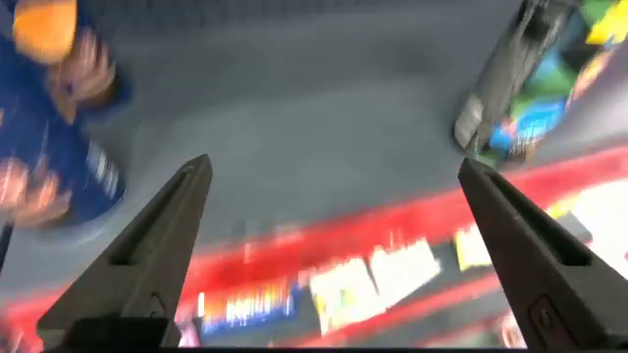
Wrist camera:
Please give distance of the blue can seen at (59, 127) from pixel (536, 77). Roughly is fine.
Around 29 cm.
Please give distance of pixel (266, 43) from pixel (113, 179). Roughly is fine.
Around 25 cm.
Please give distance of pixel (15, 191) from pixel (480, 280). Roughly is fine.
Around 71 cm.
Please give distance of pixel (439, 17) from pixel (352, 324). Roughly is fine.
Around 52 cm.
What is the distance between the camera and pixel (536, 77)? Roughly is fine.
Around 21 cm.
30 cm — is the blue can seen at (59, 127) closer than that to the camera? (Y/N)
Y.
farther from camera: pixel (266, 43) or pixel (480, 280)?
Pixel (480, 280).
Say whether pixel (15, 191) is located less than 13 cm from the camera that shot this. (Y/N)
N.
